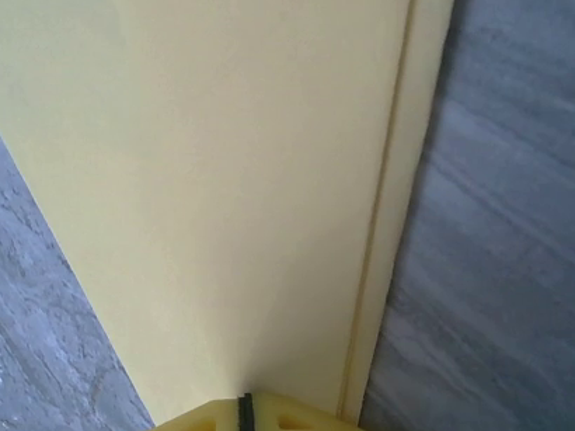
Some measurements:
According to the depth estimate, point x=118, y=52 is 8.5 cm from the camera.
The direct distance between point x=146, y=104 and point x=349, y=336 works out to 4.6 cm.
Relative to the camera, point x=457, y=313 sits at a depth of 6.9 cm.
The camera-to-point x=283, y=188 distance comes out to 7.4 cm.
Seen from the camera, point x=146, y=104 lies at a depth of 8.4 cm.
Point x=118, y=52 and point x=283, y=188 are 3.6 cm apart.
